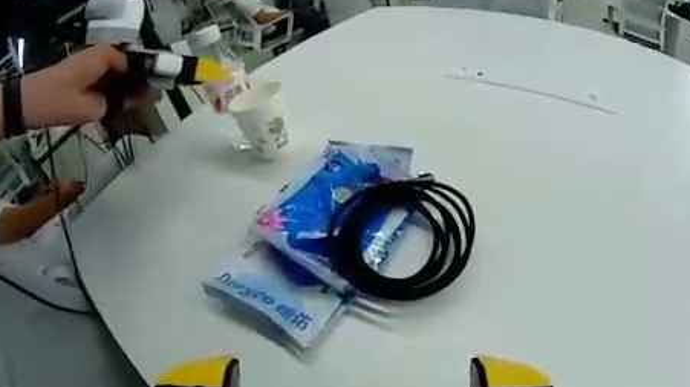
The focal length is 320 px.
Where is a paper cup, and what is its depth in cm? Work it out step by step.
Position in the image: (257, 107)
Edge pixels: (243, 134), (283, 108)
Size in the image = √((283 - 243)² + (134 - 108)²) = 48 px
Actual size ≈ 5.5 cm
Distance from the camera = focal length · actual size / size in the image = 320 · 5.5 / 48 = 36.7 cm
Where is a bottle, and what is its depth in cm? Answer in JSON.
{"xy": [205, 42], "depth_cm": 32.3}
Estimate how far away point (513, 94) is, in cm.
40.8
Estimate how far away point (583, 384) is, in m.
0.15
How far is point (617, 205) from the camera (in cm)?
23.8
